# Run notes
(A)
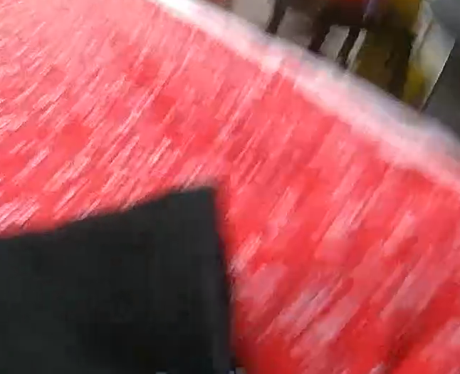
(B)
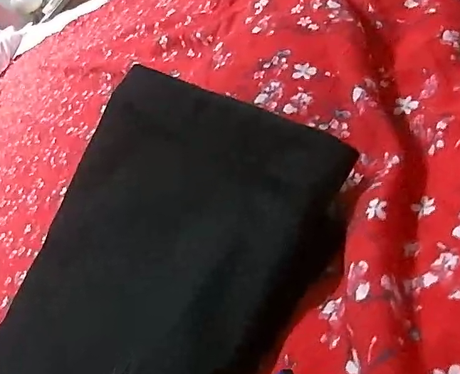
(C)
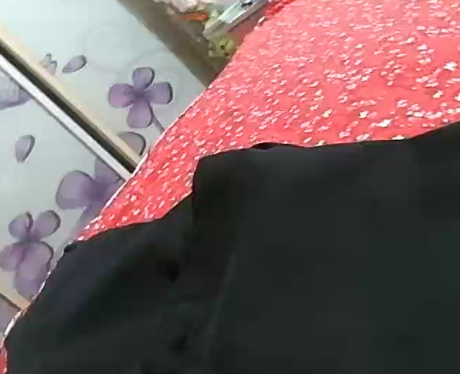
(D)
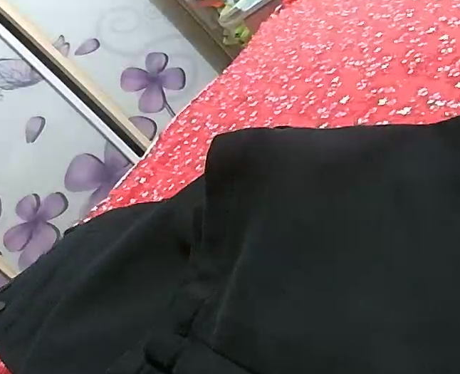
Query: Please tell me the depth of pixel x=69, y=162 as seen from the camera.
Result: approximately 70.7 inches
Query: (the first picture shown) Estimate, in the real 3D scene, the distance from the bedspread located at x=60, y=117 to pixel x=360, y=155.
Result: approximately 10.5 inches
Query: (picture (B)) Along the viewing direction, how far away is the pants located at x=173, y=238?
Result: approximately 6.6 inches
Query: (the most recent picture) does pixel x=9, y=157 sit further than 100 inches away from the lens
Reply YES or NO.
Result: NO
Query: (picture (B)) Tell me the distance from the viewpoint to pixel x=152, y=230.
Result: approximately 6.9 inches
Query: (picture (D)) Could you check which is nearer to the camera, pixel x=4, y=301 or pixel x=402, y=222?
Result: pixel x=402, y=222
